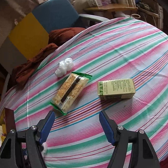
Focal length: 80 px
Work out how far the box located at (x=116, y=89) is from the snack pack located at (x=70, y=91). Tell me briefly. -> About 0.099 metres, straight-line.
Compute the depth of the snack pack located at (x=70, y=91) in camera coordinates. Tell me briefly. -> Depth: 0.179 metres.
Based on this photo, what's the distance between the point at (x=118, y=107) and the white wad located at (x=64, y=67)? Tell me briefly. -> 0.171 metres or so.
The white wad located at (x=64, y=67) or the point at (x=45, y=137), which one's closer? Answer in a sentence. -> The closer one is the point at (x=45, y=137).
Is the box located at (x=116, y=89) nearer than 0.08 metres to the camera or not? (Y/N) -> N.
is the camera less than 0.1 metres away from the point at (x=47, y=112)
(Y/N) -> N.
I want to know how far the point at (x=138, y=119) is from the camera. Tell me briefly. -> Estimated at 0.117 metres.
